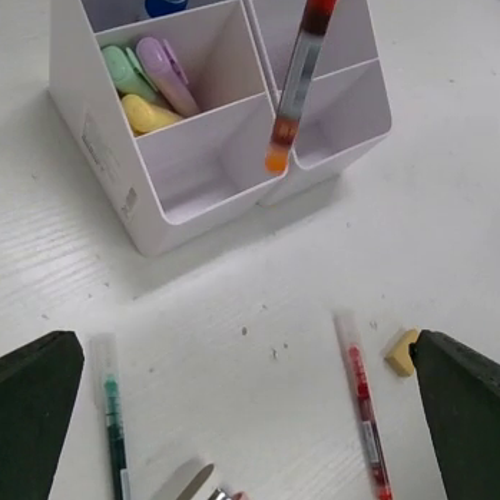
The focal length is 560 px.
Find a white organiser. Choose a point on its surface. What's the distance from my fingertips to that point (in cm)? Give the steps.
Where the fingertips would meet: pixel (247, 342), depth: about 14.9 cm
White organiser: pixel (176, 181), depth: about 39.3 cm
Ahead = object depth - fingertip depth = 39.3 - 14.9 = 24.4 cm
Right of the fingertips: about -5.9 cm
Down from the fingertips: about -8.7 cm
Straight-line distance = sqrt(ahead^2 + right^2 + down^2) = sqrt(24.4^2 + (-5.9)^2 + (-8.7)^2) = 26.6 cm
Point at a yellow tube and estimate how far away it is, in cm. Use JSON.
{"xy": [145, 116], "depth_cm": 30.2}
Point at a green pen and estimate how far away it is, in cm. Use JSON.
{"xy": [103, 345], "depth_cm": 35.2}
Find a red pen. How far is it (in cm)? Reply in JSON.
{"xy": [345, 327], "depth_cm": 42.7}
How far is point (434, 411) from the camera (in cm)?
13.7
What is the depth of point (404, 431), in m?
0.424
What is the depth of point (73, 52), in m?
0.309
